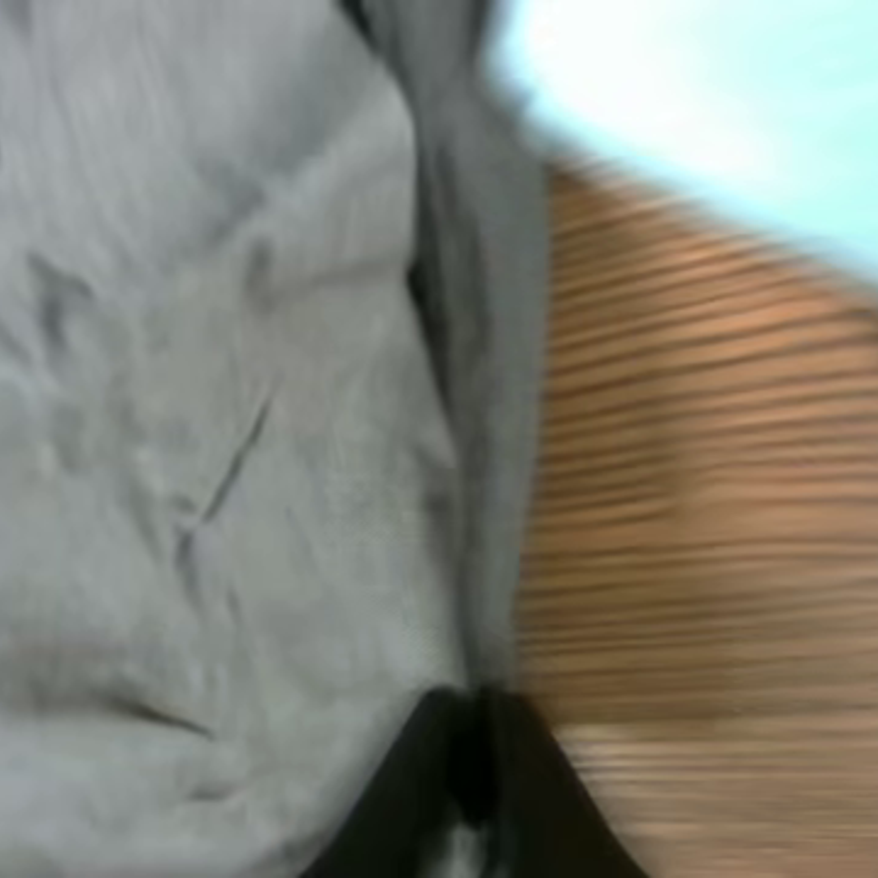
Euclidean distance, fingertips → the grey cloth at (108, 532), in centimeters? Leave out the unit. 8.6
